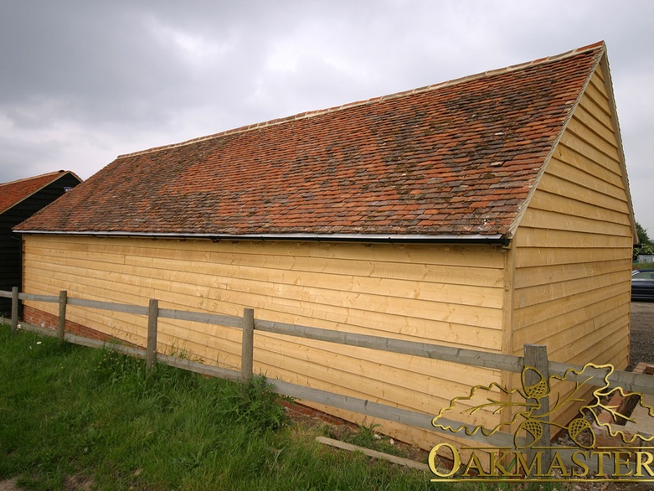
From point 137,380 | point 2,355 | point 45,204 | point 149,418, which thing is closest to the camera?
point 149,418

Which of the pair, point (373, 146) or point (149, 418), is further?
point (373, 146)

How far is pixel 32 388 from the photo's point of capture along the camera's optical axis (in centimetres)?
615

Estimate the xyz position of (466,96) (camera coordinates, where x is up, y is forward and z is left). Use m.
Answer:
(2.79, 8.17, -2.62)

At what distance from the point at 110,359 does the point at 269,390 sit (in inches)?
121

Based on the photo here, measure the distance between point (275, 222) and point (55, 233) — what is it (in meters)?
8.66

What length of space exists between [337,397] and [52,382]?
4.49 metres

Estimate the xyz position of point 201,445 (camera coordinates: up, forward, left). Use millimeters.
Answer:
(-1963, 4308, 1234)

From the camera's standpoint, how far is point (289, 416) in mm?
5856

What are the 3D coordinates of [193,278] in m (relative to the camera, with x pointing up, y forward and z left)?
(-0.66, 8.73, 2.65)

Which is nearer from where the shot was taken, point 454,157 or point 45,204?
point 454,157

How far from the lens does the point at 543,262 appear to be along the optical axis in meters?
5.60

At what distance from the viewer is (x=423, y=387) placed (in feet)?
17.6

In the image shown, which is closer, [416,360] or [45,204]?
[416,360]

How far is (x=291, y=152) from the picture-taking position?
1000 cm

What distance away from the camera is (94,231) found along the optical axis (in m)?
11.0

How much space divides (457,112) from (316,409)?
551cm

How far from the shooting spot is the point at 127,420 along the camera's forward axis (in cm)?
508

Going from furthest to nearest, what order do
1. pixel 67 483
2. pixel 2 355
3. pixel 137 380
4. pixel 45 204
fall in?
pixel 45 204
pixel 2 355
pixel 137 380
pixel 67 483

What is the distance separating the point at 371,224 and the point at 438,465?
113 inches

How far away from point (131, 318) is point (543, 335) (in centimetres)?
858

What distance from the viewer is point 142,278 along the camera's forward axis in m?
9.94

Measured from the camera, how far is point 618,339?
346 inches
